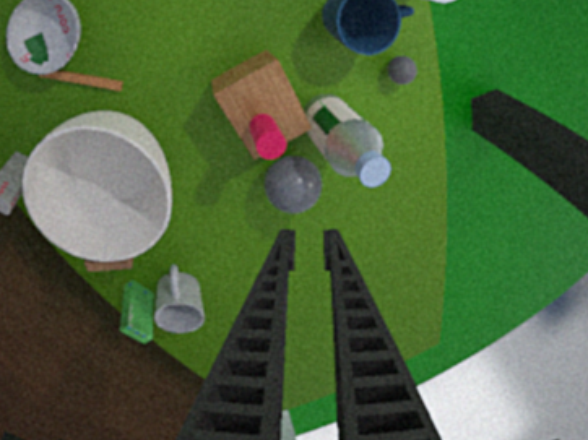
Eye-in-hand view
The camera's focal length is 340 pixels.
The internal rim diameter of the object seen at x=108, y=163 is 152 millimeters.
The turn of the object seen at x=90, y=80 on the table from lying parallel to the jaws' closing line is 23 deg.
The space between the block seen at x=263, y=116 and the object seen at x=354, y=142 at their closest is 7 millimeters.
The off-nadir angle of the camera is 41 deg.
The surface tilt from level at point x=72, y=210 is 75 deg.
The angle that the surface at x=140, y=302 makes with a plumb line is 0 deg.
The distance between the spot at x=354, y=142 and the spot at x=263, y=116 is 91 millimeters.
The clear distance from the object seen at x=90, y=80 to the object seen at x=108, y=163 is 24 millimeters.
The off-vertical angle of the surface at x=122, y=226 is 13 deg.
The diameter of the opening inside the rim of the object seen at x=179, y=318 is 69 millimeters.
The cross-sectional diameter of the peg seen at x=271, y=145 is 27 millimeters.
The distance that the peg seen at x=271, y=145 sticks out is 47 millimeters.
